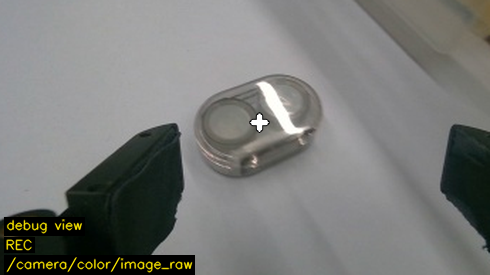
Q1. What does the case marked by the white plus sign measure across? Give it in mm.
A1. 44

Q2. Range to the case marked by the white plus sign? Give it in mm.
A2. 148

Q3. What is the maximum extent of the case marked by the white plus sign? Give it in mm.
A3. 64

